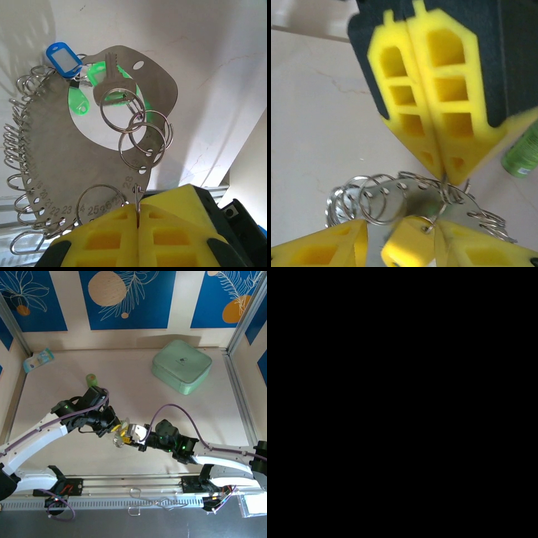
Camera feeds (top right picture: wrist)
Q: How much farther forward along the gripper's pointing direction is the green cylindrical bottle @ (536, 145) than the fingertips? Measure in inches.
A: 10.1 inches.
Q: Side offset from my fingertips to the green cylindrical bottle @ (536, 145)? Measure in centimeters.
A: 20.2 centimeters to the right.
